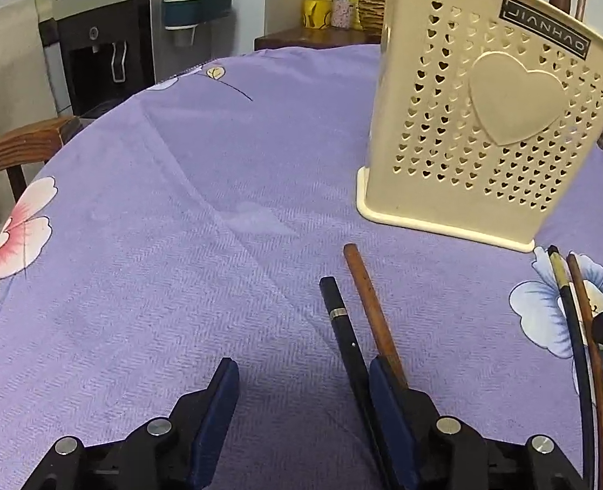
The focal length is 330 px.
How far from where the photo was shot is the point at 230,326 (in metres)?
0.143

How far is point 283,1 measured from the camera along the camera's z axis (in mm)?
743

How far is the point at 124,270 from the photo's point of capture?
0.161 meters

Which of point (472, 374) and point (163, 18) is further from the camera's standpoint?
point (163, 18)

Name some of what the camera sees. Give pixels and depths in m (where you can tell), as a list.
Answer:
- black chopstick (339,317): 0.147 m
- wooden chair (4,153)
- cream utensil holder (485,131): 0.147 m
- brown chopstick (368,299): 0.153 m
- purple floral tablecloth (177,239): 0.179 m
- water dispenser (107,39)

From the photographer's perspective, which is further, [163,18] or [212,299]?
[163,18]

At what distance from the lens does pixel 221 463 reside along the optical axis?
100 mm

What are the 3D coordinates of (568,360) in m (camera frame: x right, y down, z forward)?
(0.151, 0.061, 0.133)

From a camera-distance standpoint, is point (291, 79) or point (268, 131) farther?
point (291, 79)

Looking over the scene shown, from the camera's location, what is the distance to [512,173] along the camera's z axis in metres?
0.160

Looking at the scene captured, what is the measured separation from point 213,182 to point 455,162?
15.4cm

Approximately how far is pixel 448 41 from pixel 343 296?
0.133 meters

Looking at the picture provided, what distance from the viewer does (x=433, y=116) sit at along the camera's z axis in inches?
5.87

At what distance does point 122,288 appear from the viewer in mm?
153

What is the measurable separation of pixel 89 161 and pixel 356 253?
0.792 ft

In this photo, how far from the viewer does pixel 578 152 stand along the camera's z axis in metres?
0.136

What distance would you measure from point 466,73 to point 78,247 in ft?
0.764

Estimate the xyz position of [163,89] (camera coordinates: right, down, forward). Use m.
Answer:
(-0.172, -0.199, 0.360)
